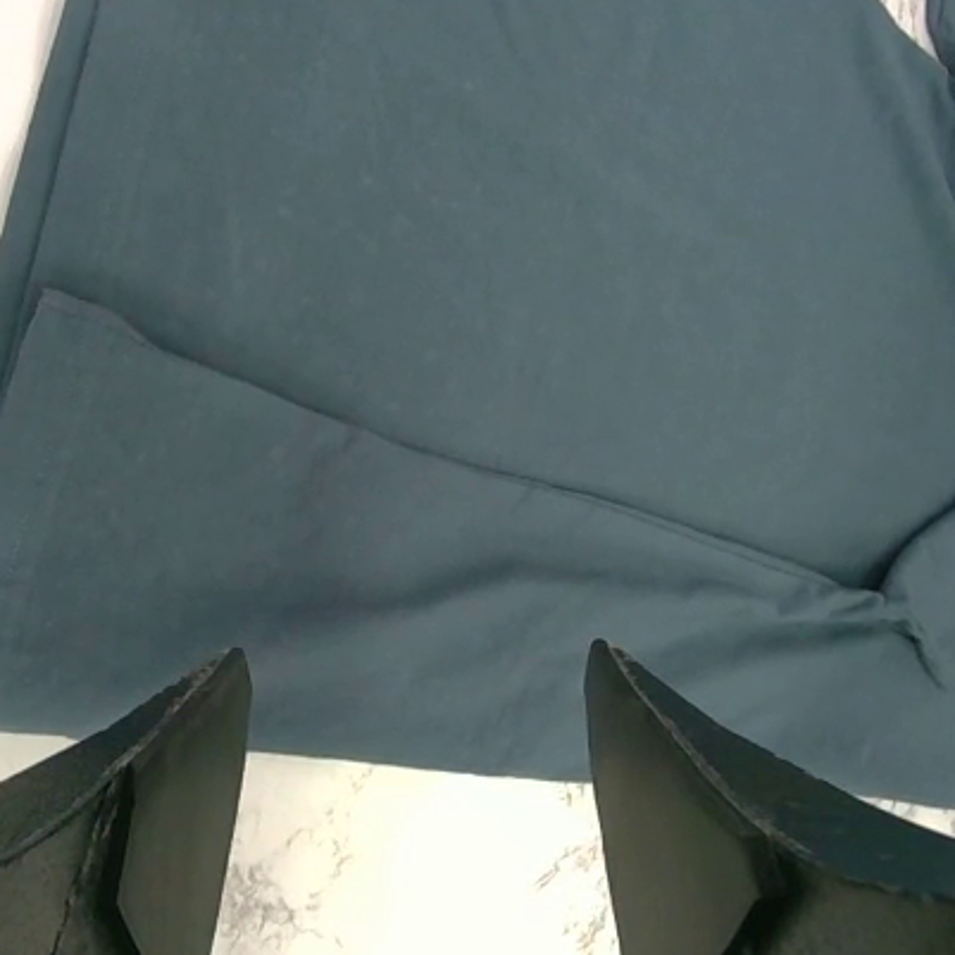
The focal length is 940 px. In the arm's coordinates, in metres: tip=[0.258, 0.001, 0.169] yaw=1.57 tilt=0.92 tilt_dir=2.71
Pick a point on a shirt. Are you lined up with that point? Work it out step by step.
Shirt: pixel (553, 329)
Where the gripper would land, going straight down: (170, 574)
Error right in the image ~ 0.144 m
Error up in the image ~ 0.085 m
Image right, in the arm's axes = (cos(yaw), sin(yaw)) = (cos(1.57), sin(1.57)) = (0.001, 1.000)
Image up, in the arm's axes = (-sin(yaw), cos(yaw)) = (-1.000, 0.001)
Move = error right * image right + error up * image up = 0.144 * (0.001, 1.000) + 0.085 * (-1.000, 0.001) = (-0.085, 0.144) m
Goal = tip + move = (0.258, 0.001) + (-0.085, 0.144) = (0.173, 0.145) m
Length of the move = sqrt((-0.085)**2 + 0.144**2) = 0.167 m
Lined up (within 0.02 m)? 0.167 >= 0.02, so no
